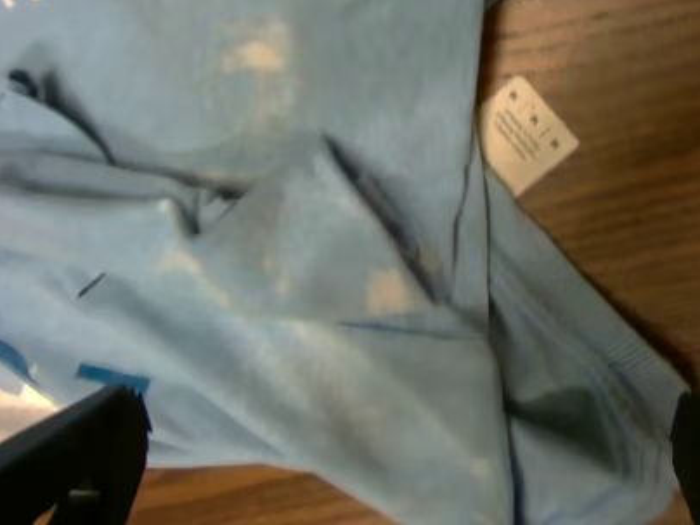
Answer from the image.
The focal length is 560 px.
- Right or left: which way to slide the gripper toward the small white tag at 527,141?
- right
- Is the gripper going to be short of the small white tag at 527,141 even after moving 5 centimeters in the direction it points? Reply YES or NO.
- YES
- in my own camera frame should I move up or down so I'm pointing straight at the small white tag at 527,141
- up
